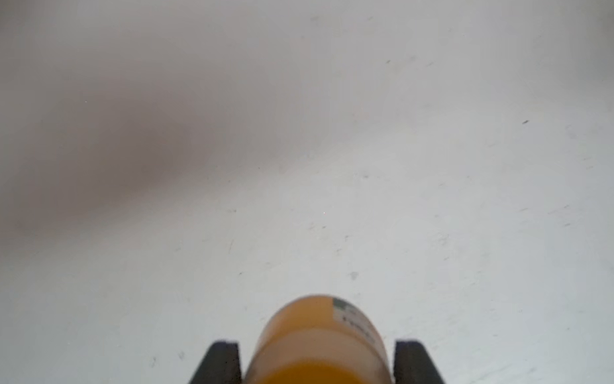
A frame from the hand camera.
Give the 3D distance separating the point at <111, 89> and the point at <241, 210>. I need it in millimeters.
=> 98
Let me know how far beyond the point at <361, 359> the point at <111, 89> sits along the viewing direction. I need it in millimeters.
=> 169
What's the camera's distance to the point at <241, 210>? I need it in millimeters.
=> 248
